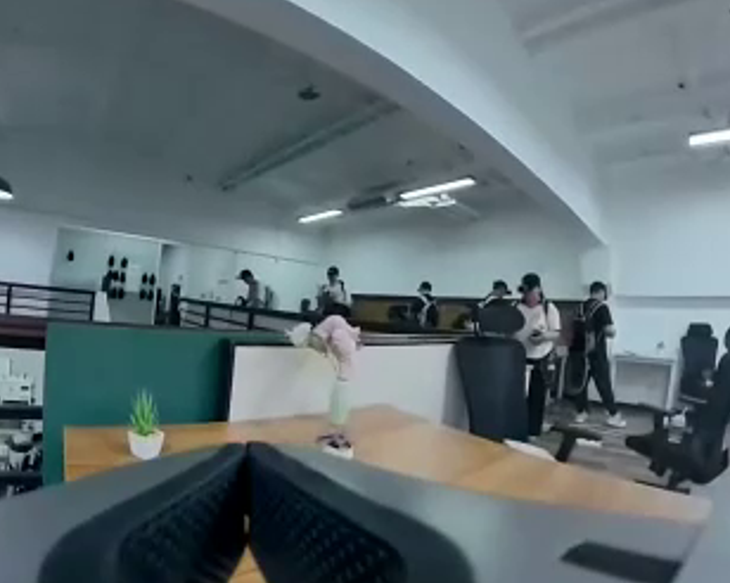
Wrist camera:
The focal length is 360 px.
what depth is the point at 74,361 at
around 0.60 m
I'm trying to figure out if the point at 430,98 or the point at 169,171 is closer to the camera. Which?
the point at 430,98
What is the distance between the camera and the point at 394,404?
around 1.34 m
